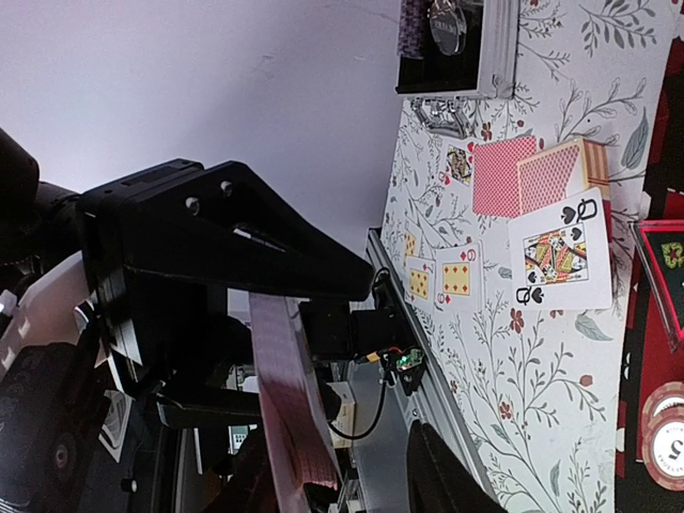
Q: How far off is the surface at (51,127) from the surface at (115,487)? In cm, please.
A: approximately 468.1cm
Q: How far does the surface at (51,127) lie from the point of view of this shot? In cm, please.
A: approximately 45.2cm
Q: Measure how far the surface at (626,239) and the surface at (340,37) are from each other. In cm, please.
A: approximately 48.8cm
Q: I want to know how far the surface at (115,487) is from the camera. In cm, please.
A: approximately 319.3cm
Q: whether the surface at (429,255) is farther from the viewer than the surface at (340,37)
(yes/no)
A: no
Q: How much distance separates the camera from the surface at (626,239)? In cm, please.
A: approximately 15.6cm
Q: Tell me how far it is between the surface at (572,386) and the surface at (429,255). In cm, please.
A: approximately 24.9cm
